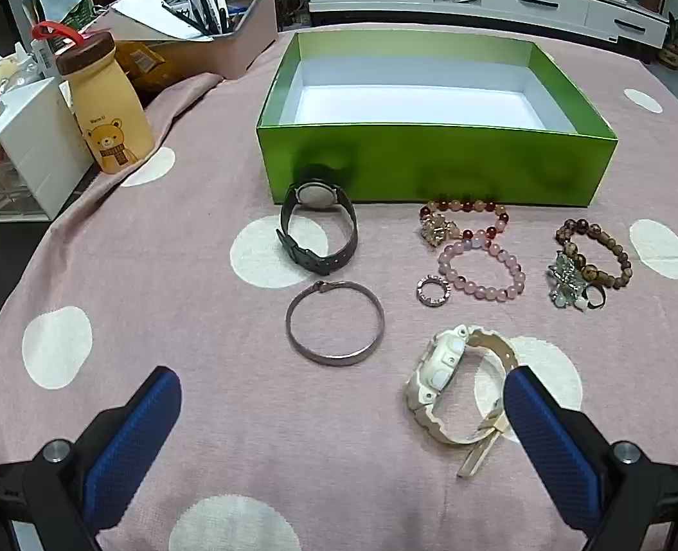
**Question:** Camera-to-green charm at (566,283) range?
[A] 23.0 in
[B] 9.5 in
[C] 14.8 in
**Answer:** B

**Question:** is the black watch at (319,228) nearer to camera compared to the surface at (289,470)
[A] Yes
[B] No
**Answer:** B

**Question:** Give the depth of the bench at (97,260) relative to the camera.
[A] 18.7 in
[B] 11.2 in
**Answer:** B

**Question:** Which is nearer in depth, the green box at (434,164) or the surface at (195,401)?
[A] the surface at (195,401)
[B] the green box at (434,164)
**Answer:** A

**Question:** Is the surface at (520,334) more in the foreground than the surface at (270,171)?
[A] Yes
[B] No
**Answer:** A

